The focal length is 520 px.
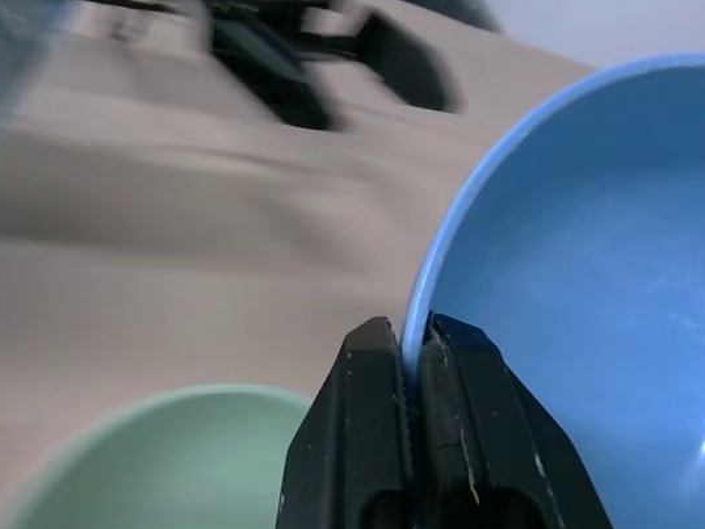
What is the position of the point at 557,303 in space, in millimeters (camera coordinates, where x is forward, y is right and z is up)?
(124, 49, -10)

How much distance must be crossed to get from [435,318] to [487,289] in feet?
0.125

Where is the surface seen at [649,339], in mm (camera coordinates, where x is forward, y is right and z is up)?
(130, 75, -19)

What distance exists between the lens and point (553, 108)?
0.085m

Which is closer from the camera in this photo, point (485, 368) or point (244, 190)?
point (485, 368)

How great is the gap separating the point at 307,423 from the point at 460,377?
0.021m

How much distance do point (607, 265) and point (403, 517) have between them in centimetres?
9.2

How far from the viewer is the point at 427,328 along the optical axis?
8.3cm

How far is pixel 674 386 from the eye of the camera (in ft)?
0.428

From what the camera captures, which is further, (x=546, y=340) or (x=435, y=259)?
(x=546, y=340)

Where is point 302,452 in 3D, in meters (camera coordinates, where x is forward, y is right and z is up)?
(0.064, -0.006, -0.023)

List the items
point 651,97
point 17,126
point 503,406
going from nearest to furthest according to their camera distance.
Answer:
point 503,406 < point 651,97 < point 17,126

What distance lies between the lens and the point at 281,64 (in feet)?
0.678

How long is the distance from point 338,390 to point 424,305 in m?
0.021

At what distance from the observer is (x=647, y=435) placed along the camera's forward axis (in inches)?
5.08

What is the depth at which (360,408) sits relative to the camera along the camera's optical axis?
6.6 cm

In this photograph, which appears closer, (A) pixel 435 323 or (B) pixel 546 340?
(A) pixel 435 323

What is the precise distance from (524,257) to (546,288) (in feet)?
0.034

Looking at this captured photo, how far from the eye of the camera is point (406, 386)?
0.078 metres

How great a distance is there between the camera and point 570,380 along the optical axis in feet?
0.416

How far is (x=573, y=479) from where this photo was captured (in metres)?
0.061

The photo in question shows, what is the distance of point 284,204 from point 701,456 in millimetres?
265

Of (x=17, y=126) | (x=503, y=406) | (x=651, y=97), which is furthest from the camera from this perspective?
(x=17, y=126)
